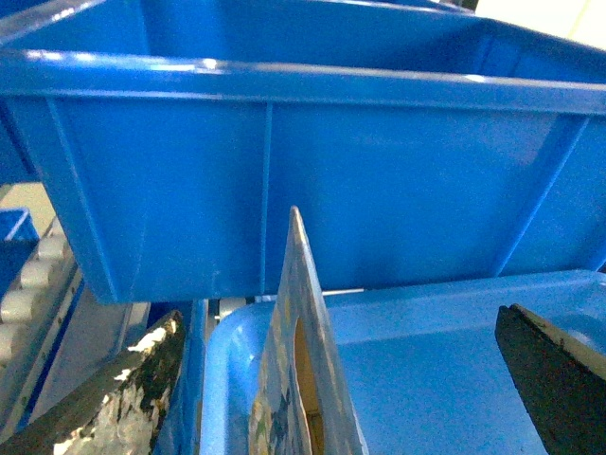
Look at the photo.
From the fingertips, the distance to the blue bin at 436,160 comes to 16.0 cm.
